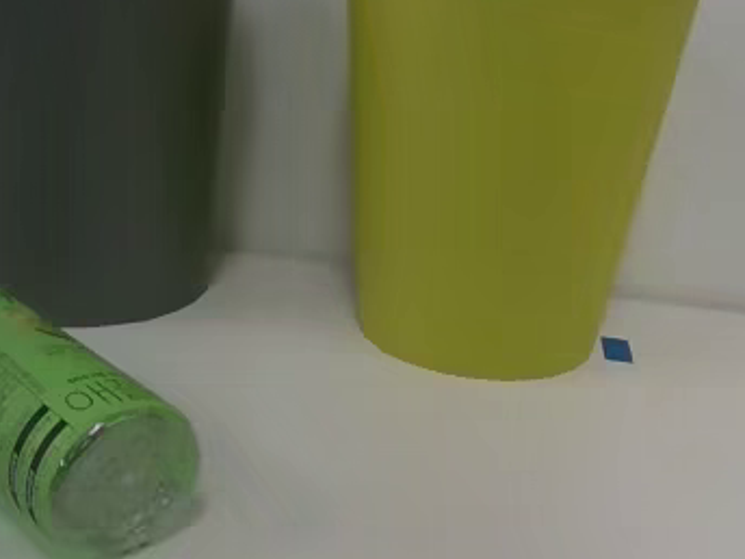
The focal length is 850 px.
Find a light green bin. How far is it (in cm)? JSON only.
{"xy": [505, 139], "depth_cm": 42.9}
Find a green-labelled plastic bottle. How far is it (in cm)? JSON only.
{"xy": [61, 438], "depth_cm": 28.9}
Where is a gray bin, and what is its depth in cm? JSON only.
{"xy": [87, 72], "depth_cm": 43.2}
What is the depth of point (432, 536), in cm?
36.1
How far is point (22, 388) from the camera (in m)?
0.31
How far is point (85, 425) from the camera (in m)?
0.29
